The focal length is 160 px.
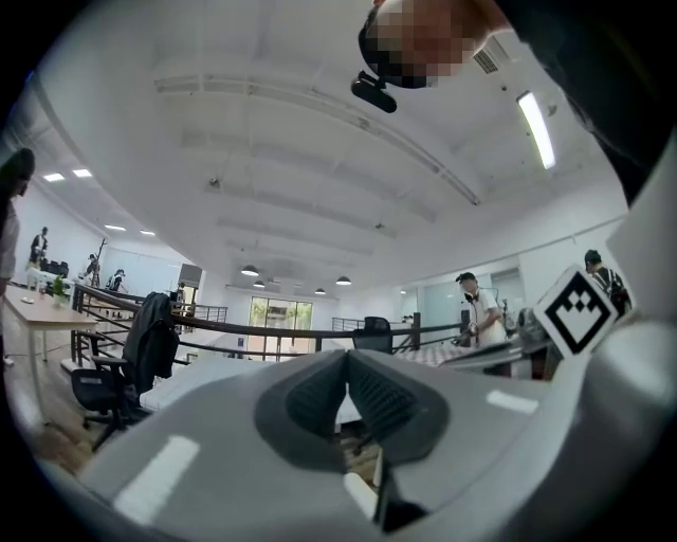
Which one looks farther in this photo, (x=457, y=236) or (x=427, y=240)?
(x=427, y=240)

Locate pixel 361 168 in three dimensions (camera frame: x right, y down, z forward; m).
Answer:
(0.328, -1.745, 2.446)

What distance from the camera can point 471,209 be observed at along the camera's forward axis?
2.679m

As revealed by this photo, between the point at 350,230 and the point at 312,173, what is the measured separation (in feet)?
6.575

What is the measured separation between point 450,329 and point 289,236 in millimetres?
4344

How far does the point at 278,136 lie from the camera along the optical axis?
1.833 m

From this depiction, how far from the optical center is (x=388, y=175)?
98.66 inches

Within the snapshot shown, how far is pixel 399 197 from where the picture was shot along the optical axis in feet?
9.927

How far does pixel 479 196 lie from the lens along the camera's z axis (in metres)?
2.363

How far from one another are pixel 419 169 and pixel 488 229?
1.753 metres

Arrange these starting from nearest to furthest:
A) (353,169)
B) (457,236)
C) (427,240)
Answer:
(353,169) < (457,236) < (427,240)

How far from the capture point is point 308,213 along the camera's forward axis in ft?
11.347

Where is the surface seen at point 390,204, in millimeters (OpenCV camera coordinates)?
(1067, -1445, 3262)

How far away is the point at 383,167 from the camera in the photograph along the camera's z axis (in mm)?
2366

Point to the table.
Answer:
(201, 373)

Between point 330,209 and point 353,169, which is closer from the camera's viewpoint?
point 353,169

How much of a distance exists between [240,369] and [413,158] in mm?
3031

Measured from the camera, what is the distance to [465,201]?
268.3 centimetres
